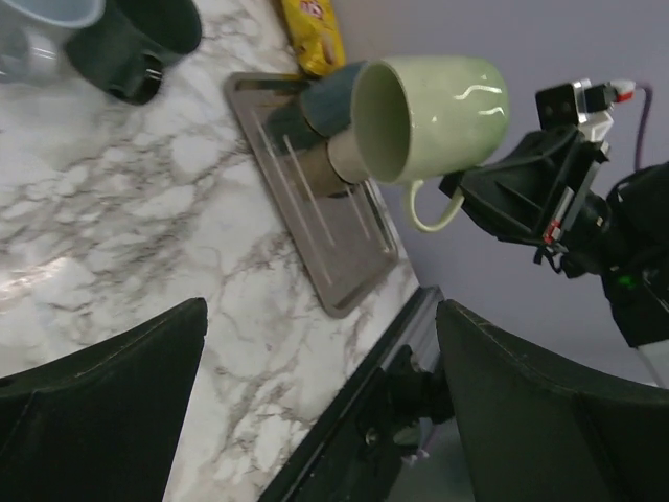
### If this photo were flipped top-to-bottom, on which side of centre would the handle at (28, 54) be: left or right?
left

### If you rotated the image a full 360 degrees, which side of the cream mug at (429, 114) would the handle be on, left or right?
left

